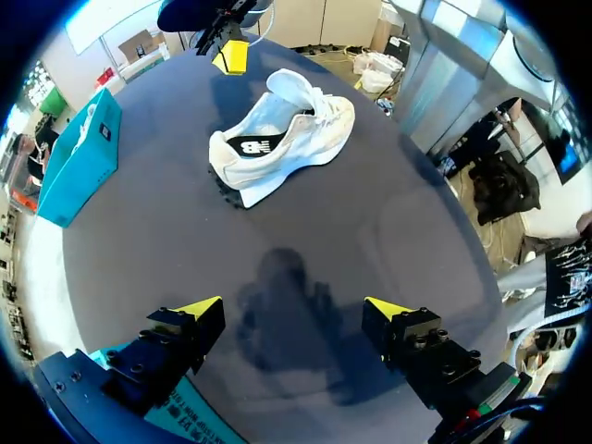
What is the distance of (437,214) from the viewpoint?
1.022 feet

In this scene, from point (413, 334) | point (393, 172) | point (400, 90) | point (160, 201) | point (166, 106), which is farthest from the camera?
point (400, 90)

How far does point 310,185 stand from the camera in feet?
1.039

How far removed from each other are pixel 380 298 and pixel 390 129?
1.183 ft

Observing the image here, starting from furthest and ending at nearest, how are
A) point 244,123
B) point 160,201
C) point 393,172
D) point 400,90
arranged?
point 400,90 > point 393,172 > point 160,201 > point 244,123

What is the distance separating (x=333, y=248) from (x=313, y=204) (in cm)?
7.5

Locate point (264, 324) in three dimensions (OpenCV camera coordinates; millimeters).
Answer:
(-43, 139, 252)

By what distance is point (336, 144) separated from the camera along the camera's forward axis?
30.6 centimetres

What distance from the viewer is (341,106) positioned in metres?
0.292

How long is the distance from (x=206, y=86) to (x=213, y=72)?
3.65 inches

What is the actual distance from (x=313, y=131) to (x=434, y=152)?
2.357 feet

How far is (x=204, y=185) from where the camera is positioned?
0.312 m

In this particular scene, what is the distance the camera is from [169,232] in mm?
285

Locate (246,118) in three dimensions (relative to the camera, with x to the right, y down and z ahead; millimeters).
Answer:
(-68, -154, 243)

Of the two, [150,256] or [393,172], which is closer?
[150,256]

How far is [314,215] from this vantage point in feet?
0.989

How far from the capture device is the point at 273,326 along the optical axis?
0.825 ft

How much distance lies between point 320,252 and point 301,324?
4.27 inches

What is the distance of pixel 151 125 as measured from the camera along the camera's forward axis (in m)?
0.364

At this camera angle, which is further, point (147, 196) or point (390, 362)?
point (147, 196)

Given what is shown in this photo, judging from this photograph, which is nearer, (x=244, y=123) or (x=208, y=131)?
(x=244, y=123)

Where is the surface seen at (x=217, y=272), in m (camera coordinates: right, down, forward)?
(-0.114, 0.068, 0.271)

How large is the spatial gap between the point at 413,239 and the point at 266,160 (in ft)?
0.890
